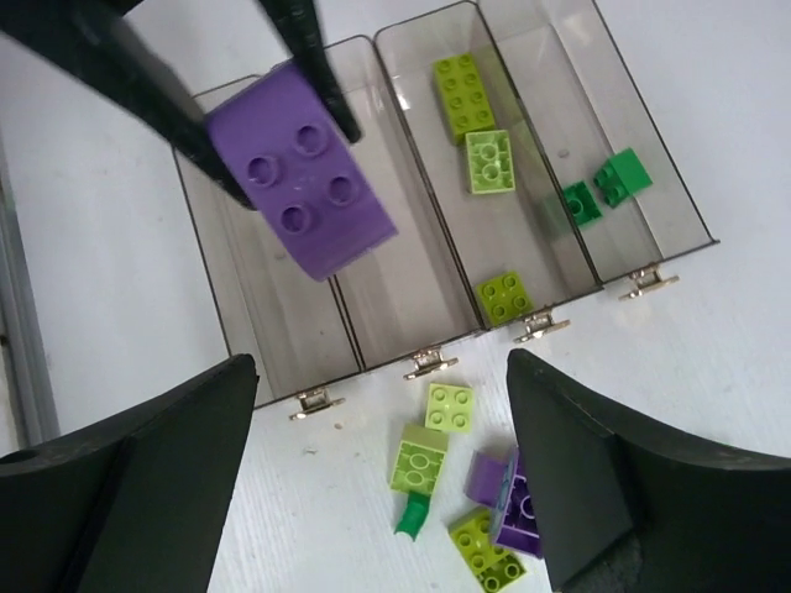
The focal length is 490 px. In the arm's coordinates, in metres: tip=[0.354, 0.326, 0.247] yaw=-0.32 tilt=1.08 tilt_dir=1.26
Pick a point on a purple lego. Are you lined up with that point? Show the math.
Purple lego: pixel (276, 138)
Spot straight below the gripper: (399, 385)
Error right in the image ≈ -0.028 m
Error up in the image ≈ 0.061 m
Image right, in the arm's axes = (cos(yaw), sin(yaw)) = (cos(-0.32), sin(-0.32)) = (0.949, -0.315)
Image up, in the arm's axes = (-sin(yaw), cos(yaw)) = (0.315, 0.949)
Move = error right × image right + error up × image up = -0.028 × (0.949, -0.315) + 0.061 × (0.315, 0.949) = (-0.007, 0.067) m
Target = tip + move = (0.354, 0.326) + (-0.007, 0.067) = (0.347, 0.393) m
Length of the move = √((-0.007)² + 0.067²) = 0.067 m
Lined up (within 0.02 m)? 0.067 ≥ 0.02, so no
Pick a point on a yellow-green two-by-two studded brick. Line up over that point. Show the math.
Yellow-green two-by-two studded brick: pixel (424, 447)
Spot straight below the gripper: (399, 385)
Error right in the image ≈ 0.017 m
Error up in the image ≈ -0.042 m
Image right, in the arm's axes = (cos(yaw), sin(yaw)) = (cos(-0.32), sin(-0.32)) = (0.949, -0.315)
Image up, in the arm's axes = (-sin(yaw), cos(yaw)) = (0.315, 0.949)
Move = error right × image right + error up × image up = 0.017 × (0.949, -0.315) + (-0.042) × (0.315, 0.949) = (0.003, -0.045) m
Target = tip + move = (0.354, 0.326) + (0.003, -0.045) = (0.357, 0.281) m
Length of the move = √(0.003² + (-0.045)²) = 0.045 m
Lined up already (within 0.02 m)? 0.045 ≥ 0.02, so no
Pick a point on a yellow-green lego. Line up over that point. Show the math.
Yellow-green lego: pixel (460, 87)
Spot straight below the gripper: (399, 385)
Error right in the image ≈ 0.050 m
Error up in the image ≈ 0.222 m
Image right, in the arm's axes = (cos(yaw), sin(yaw)) = (cos(-0.32), sin(-0.32)) = (0.949, -0.315)
Image up, in the arm's axes = (-sin(yaw), cos(yaw)) = (0.315, 0.949)
Move = error right × image right + error up × image up = 0.050 × (0.949, -0.315) + 0.222 × (0.315, 0.949) = (0.117, 0.195) m
Target = tip + move = (0.354, 0.326) + (0.117, 0.195) = (0.471, 0.521) m
Length of the move = √(0.117² + 0.195²) = 0.227 m
Lined up already (within 0.02 m)? 0.227 ≥ 0.02, so no
